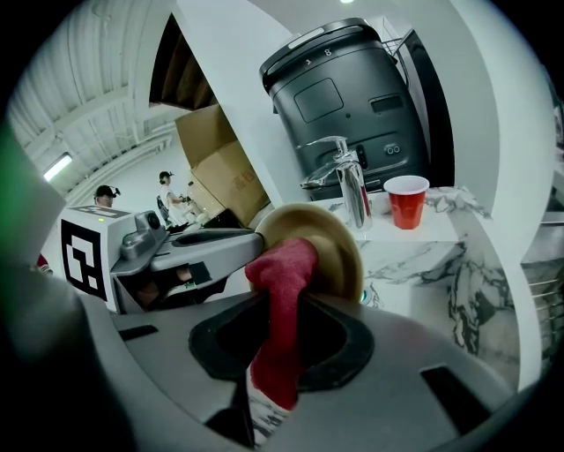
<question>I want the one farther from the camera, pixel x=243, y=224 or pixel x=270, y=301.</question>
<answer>pixel x=243, y=224</answer>
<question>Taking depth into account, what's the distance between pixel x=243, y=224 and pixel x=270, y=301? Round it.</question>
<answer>0.77 meters</answer>
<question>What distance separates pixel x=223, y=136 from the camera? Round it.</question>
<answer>0.67 meters</answer>
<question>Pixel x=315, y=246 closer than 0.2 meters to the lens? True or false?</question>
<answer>true</answer>
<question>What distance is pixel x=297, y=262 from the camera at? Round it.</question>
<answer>0.10 meters</answer>
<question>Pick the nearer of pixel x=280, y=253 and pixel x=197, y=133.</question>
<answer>pixel x=280, y=253</answer>
